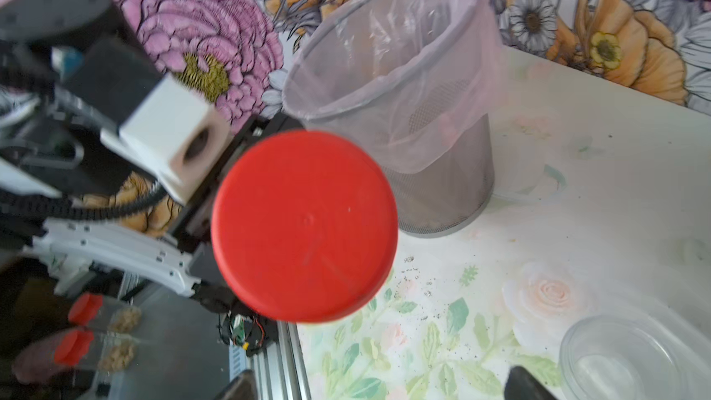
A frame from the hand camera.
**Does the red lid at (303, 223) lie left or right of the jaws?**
Left

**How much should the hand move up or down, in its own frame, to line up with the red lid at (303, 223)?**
47 mm up

